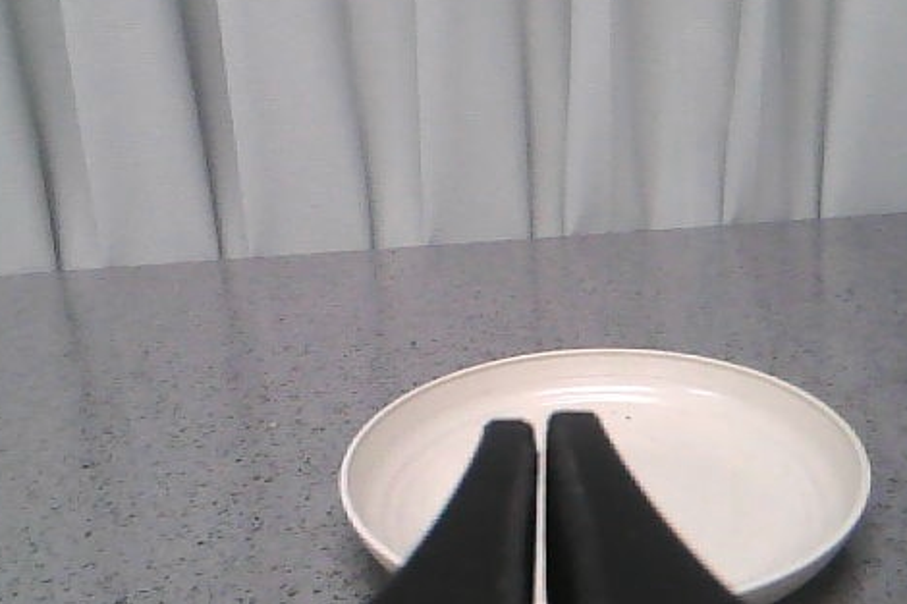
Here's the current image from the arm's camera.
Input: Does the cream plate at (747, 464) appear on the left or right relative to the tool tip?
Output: right
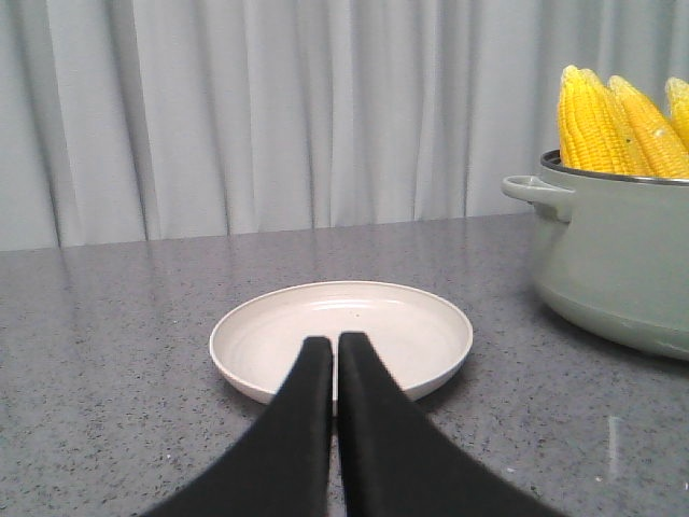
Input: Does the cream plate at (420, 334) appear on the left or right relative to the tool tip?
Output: right
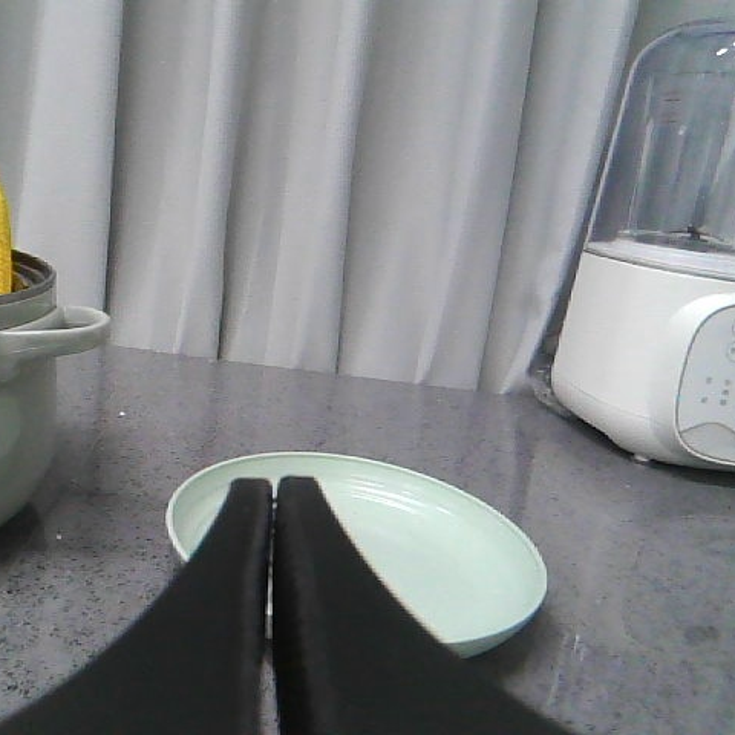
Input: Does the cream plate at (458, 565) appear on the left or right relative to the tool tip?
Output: right
